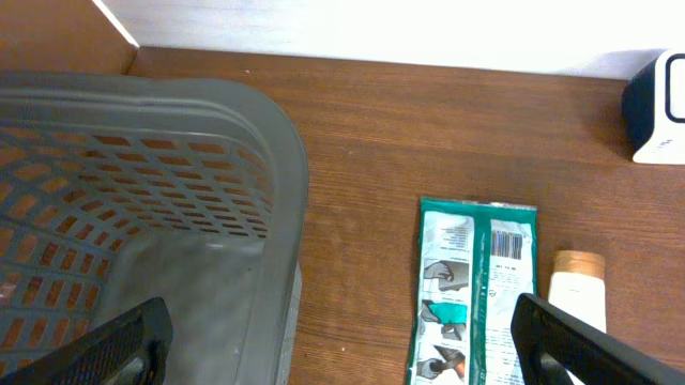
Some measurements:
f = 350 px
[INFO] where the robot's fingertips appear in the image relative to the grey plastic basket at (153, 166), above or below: below
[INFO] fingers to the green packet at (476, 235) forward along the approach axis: 28.8 centimetres
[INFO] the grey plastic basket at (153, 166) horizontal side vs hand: left
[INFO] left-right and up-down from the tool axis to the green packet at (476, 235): 16.2 centimetres to the right; 16.1 centimetres down
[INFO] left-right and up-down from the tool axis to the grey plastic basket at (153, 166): 14.6 centimetres to the left; 2.6 centimetres down
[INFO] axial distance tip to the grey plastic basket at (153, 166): 17.7 centimetres
